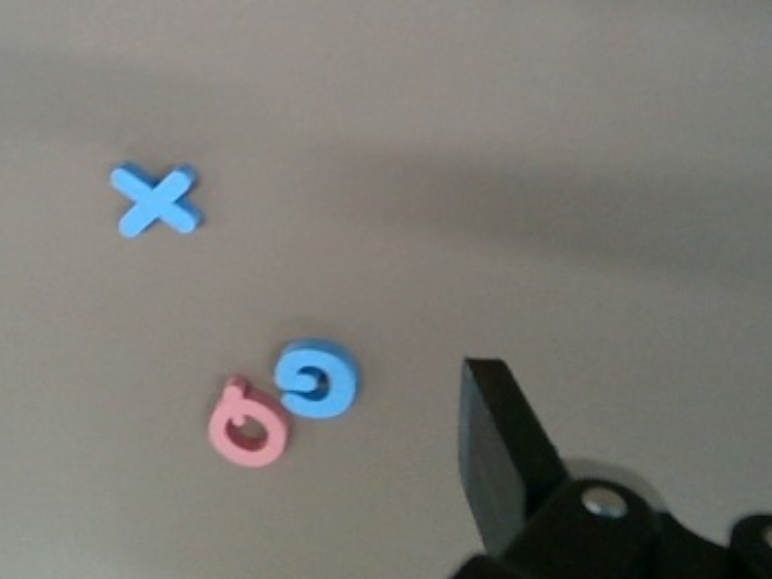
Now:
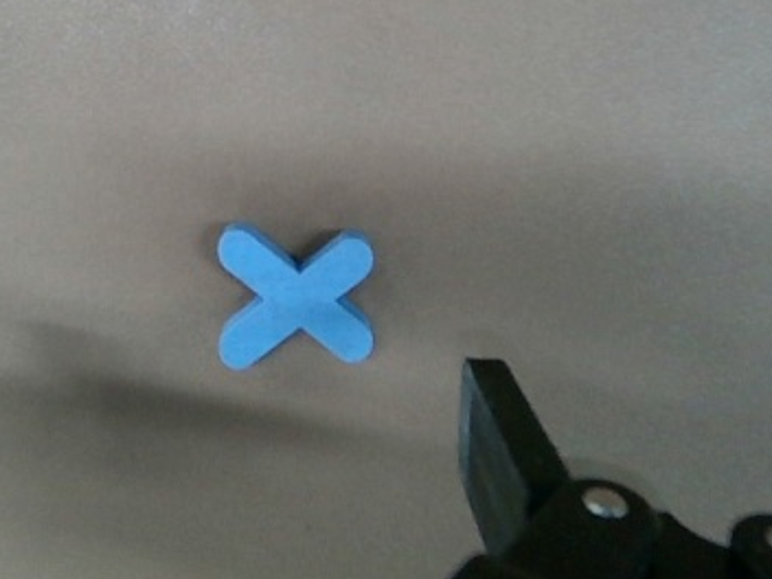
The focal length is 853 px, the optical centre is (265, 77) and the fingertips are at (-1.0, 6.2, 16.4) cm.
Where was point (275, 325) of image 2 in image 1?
[144, 216]
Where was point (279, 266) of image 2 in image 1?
[143, 186]
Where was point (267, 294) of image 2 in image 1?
[138, 200]
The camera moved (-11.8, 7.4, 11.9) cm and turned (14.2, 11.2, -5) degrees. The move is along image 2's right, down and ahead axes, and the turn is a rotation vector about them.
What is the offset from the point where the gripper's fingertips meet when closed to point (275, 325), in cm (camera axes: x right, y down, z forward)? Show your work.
Same point in image 1: (144, 216)
Lens distortion: small
Corrected for the turn = (144, 216) rotated by (-14.2, -11.2, 5) degrees = (-74, 441)
Disparity in x = -74 - 275 = -349 px
Pixels from centre = -74 - 265 = -339 px
Depth = (focal length × move right - pixels from centre × move ahead) / disparity = (853 × (-11.8) - (-339) × 11.9) / (-349) = (-10065.4 - (-4034.1)) / (-349) = -6031.3 / (-349) = 17.3 cm
Right of the camera = (x - centre x) × depth / focal length = (275 - 265) × 17.3 / 853 = 0.2 cm
Down from the camera = (y - centre y) × depth / focal length = (325 - 77) × 17.3 / 853 = 5.0 cm
From the fingertips = (right, down, depth) - fingertips = (0.2, 5.0, 17.3) - (-1.0, 6.2, 16.4) = (1.2, -1.2, 0.9) cm
Would closing now pinch that exact spot? maybe
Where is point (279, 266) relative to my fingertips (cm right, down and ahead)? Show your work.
Same point in image 1: (143, 186)
Lens distortion: small
Corrected for the turn = (143, 186) rotated by (-14.2, -11.2, 5) degrees = (-70, 405)
Disparity in x = -70 - 279 = -349 px
Pixels from centre = -70 - 265 = -335 px
Depth = (focal length × move right - pixels from centre × move ahead) / disparity = (853 × (-11.8) - (-335) × 11.9) / (-349) = (-10065.4 - (-3986.5)) / (-349) = -6078.9 / (-349) = 17.4 cm
Right of the camera = (x - centre x) × depth / focal length = (279 - 265) × 17.4 / 853 = 0.3 cm
Down from the camera = (y - centre y) × depth / focal length = (266 - 77) × 17.4 / 853 = 3.9 cm
From the fingertips = (right, down, depth) - fingertips = (0.3, 3.9, 17.4) - (-1.0, 6.2, 16.4) = (1.3, -2.3, 1.0) cm
Would closing now pinch that exact spot? no
